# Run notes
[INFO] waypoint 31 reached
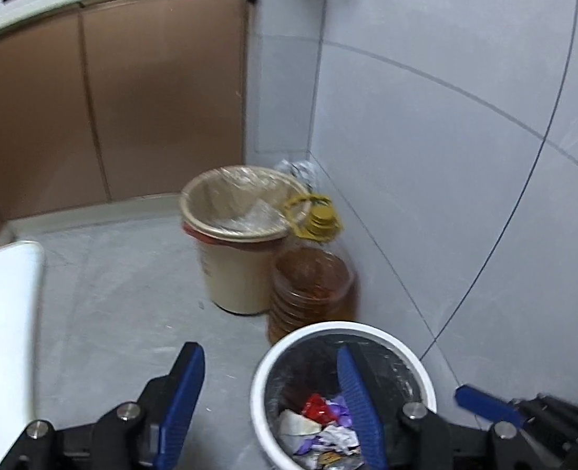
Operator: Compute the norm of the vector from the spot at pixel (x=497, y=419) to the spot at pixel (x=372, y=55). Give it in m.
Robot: Just about 0.534 metres.
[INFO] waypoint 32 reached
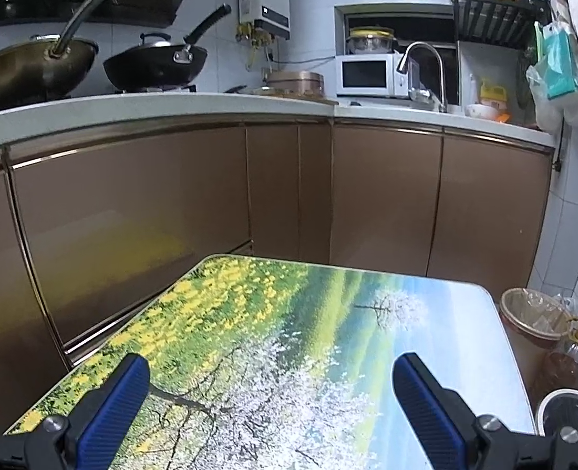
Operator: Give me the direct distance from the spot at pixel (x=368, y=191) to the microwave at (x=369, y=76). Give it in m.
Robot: About 0.778 metres.
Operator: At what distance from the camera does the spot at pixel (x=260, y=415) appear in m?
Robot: Its depth is about 0.301 metres.
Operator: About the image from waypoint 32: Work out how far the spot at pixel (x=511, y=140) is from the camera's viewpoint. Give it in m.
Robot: Roughly 0.944 metres.
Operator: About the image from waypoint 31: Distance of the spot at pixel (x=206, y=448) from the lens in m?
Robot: Estimated at 0.501 metres.
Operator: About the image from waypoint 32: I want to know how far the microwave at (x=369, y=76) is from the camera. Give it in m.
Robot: It's 1.602 metres away.
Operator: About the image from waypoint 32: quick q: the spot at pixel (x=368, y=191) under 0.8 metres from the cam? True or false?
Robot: false
